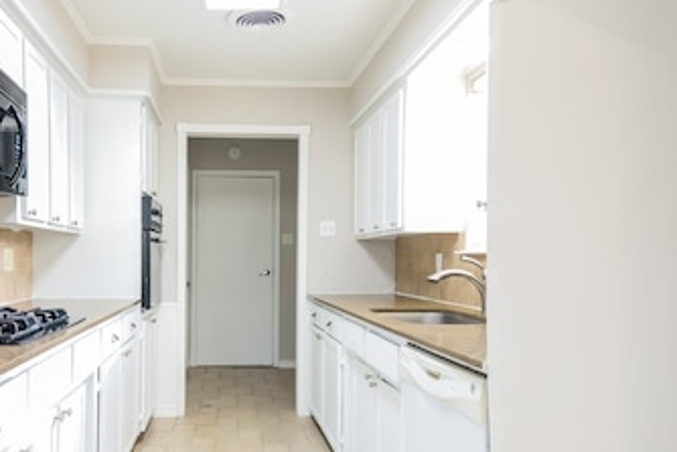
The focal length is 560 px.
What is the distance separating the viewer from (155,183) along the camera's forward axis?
3785 mm

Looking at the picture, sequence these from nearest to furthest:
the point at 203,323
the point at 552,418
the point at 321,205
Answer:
the point at 552,418 < the point at 321,205 < the point at 203,323

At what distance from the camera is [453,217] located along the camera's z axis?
123 inches

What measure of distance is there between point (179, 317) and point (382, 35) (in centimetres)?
227

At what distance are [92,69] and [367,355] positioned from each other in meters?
2.40

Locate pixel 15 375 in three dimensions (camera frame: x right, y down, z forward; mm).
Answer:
(-800, 370, 1234)

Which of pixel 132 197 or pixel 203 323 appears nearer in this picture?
pixel 132 197

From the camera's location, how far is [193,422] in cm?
367

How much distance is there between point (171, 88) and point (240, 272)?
89.0 inches

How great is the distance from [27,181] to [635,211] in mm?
2058

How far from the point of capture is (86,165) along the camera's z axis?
10.6ft

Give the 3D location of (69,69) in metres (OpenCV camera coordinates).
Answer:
(-1.45, -0.84, 2.87)

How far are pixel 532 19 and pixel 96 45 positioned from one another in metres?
2.79

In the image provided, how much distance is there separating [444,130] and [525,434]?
2058mm

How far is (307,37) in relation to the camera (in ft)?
11.5

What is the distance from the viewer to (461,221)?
3108 mm

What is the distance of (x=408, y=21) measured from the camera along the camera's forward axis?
3.15 metres

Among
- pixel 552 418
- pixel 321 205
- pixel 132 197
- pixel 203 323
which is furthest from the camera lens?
pixel 203 323

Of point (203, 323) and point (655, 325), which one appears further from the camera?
point (203, 323)

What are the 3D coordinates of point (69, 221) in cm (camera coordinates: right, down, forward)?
(-147, -2, 285)

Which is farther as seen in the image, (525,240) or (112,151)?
(112,151)

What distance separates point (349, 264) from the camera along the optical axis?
4.22 meters

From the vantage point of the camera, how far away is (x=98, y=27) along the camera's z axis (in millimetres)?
3180
